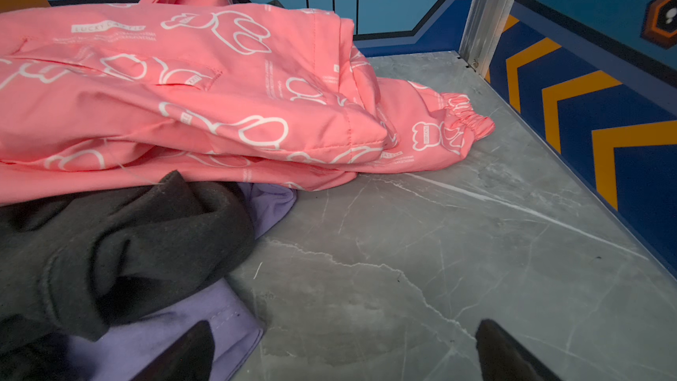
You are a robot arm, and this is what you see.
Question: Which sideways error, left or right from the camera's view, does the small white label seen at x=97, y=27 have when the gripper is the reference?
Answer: Left.

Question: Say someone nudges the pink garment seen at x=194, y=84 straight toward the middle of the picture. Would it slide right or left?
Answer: Right.

